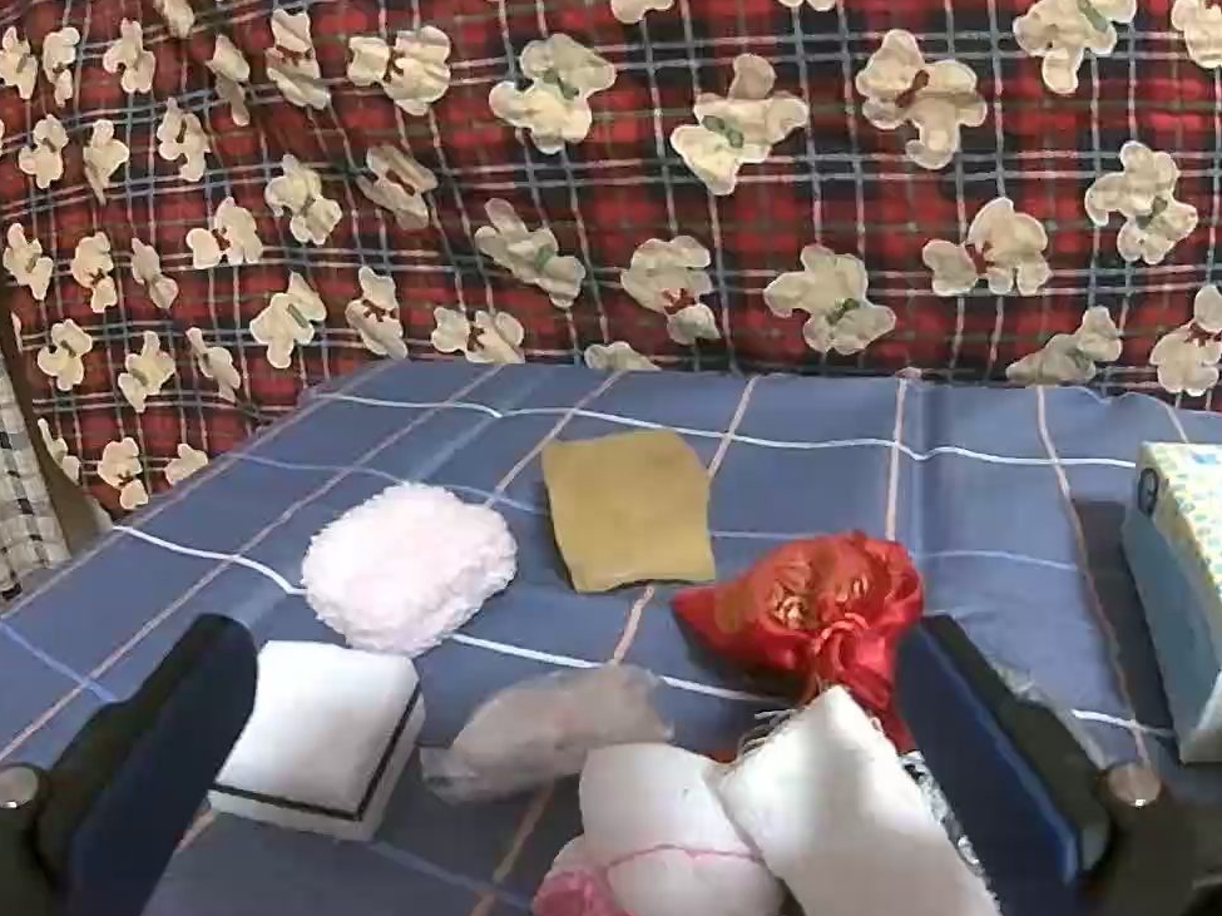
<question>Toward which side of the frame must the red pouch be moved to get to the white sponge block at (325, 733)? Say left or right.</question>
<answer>left</answer>
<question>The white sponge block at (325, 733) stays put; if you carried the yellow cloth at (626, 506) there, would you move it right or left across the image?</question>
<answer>left</answer>
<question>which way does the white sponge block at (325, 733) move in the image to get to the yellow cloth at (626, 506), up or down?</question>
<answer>up</answer>
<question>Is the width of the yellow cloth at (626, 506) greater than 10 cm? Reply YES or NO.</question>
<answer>NO</answer>
